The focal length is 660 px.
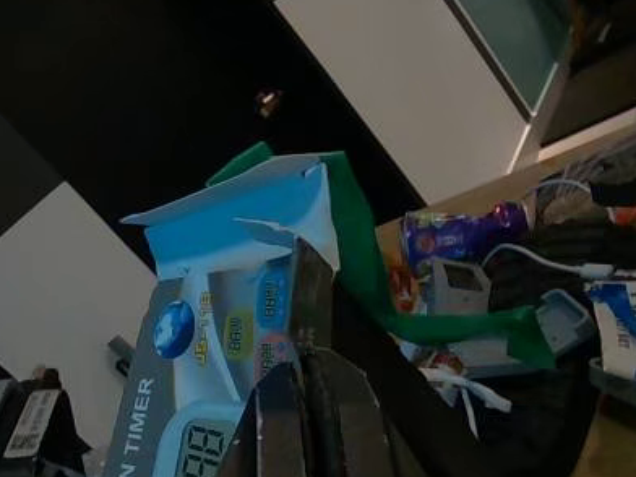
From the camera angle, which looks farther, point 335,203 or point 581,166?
point 581,166

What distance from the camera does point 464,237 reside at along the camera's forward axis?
0.544 metres

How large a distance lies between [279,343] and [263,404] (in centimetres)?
3.3

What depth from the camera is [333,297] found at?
5.38 inches

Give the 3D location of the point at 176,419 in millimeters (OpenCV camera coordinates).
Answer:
(-29, 37, 132)

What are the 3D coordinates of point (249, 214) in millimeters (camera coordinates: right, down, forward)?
(-15, -5, 142)

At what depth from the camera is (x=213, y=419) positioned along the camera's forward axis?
0.127 metres

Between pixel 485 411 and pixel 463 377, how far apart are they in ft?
0.080

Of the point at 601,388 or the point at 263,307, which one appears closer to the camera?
the point at 263,307

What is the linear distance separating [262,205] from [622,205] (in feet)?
1.200

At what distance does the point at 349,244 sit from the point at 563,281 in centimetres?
33.5

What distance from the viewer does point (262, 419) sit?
0.285ft

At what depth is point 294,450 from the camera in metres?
0.081

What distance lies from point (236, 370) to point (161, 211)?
0.046 metres

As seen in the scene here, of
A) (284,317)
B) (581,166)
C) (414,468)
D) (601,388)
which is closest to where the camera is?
(414,468)

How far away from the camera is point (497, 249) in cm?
51.6

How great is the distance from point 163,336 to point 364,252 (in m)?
0.047

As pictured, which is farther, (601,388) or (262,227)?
(601,388)

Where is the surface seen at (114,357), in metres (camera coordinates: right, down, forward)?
(-0.373, 0.218, 1.170)

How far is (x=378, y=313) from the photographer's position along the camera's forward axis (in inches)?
5.72

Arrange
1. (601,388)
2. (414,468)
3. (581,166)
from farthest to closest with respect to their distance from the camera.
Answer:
(581,166)
(601,388)
(414,468)

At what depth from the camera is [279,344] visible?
0.124m

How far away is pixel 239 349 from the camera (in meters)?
0.130
